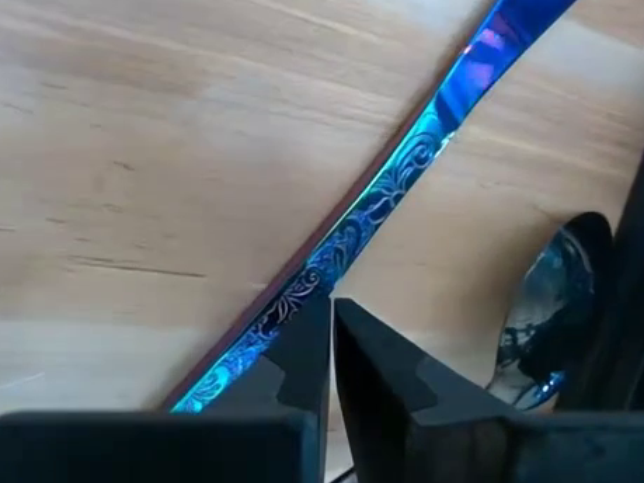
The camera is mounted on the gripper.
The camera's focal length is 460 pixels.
Tell me how far into the scene the point at column 63, row 98 sits, measured from the camera. A rough figure will do.
Answer: 0.08 metres
depth of the point at column 490, row 160
A rough figure will do.
Answer: 0.12 metres
From this vantage point, how far off is the point at column 218, row 163? A rough figure will do.
Answer: 0.10 metres
